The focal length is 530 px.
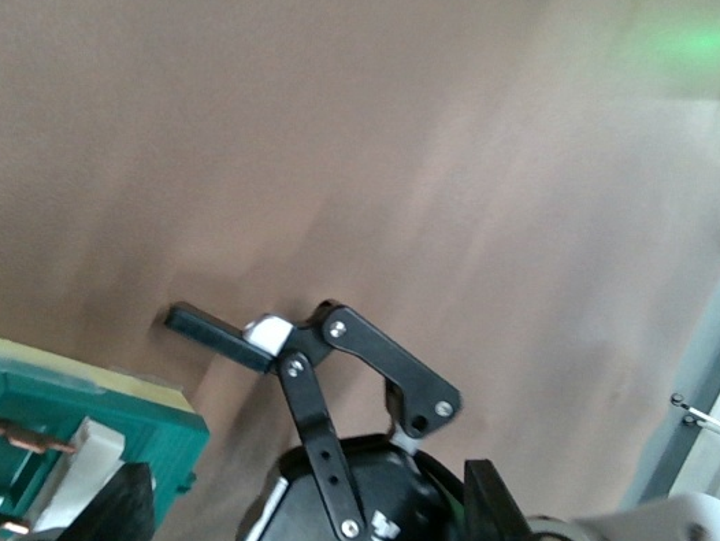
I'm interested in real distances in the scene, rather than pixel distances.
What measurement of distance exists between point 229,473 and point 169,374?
2.41 inches

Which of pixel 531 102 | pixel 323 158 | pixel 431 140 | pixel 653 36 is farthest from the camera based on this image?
pixel 653 36

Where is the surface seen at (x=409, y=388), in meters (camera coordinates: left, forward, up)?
(-0.016, 0.174, -0.039)

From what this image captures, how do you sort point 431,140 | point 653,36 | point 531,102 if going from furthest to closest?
1. point 653,36
2. point 531,102
3. point 431,140

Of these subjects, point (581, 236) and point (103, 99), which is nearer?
point (103, 99)

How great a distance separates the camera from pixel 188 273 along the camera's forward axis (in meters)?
0.187

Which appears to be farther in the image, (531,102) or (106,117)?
(531,102)

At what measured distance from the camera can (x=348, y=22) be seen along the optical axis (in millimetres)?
196

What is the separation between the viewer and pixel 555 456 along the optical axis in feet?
1.457

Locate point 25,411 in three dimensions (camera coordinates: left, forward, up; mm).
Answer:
(87, 134, -37)

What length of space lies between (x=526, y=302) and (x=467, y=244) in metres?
0.081

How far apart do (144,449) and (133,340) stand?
3.9 centimetres

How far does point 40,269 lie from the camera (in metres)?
0.156

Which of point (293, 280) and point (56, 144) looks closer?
point (56, 144)

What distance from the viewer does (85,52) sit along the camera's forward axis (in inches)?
5.76

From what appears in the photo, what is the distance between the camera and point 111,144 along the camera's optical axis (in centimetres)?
15.8

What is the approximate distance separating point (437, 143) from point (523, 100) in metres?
0.064

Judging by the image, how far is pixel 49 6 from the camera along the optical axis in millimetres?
138

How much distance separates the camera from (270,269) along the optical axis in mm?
208

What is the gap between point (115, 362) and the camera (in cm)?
18.0

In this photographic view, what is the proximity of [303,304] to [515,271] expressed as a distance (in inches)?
5.93

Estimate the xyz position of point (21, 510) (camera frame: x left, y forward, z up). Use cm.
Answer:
(9.1, 13.8, -6.5)

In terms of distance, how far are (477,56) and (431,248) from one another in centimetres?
9.1
